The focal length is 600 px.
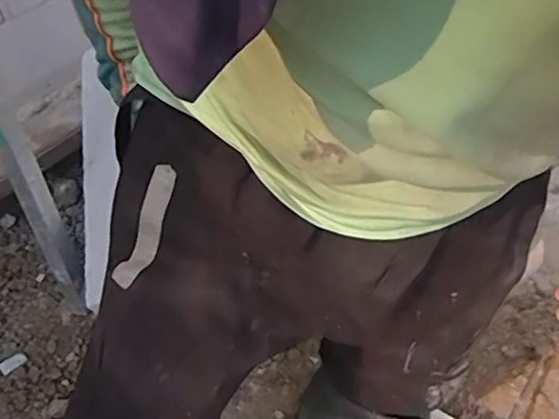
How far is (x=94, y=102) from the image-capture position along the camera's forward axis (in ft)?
3.92

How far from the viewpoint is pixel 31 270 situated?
3.984ft

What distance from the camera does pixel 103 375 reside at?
517 mm

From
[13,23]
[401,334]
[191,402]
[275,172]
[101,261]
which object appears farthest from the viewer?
[13,23]

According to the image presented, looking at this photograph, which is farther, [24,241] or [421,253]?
[24,241]

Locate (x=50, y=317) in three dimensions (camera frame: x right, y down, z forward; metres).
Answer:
(-0.429, 0.204, 1.125)

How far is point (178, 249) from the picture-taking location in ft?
1.50

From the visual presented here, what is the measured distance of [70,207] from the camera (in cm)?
132.0

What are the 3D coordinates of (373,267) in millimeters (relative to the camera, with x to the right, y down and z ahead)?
(75, 47, 476)

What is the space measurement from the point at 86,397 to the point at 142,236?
174 mm

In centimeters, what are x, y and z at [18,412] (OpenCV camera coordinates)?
(-44.5, 34.9, 102.2)

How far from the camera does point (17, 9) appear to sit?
3.979 feet

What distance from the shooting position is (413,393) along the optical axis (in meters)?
0.74

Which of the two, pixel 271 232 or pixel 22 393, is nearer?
pixel 271 232

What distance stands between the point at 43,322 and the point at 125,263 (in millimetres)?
740

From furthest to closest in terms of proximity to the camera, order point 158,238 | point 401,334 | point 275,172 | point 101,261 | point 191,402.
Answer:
point 101,261 > point 401,334 > point 191,402 > point 158,238 > point 275,172

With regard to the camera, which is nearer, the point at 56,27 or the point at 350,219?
the point at 350,219

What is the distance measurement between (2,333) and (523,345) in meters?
1.03

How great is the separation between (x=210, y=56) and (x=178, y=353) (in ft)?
1.07

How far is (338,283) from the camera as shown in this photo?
50.1 cm

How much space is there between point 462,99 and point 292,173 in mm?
148

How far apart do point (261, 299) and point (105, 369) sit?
0.15 metres

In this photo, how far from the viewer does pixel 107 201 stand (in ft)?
3.52
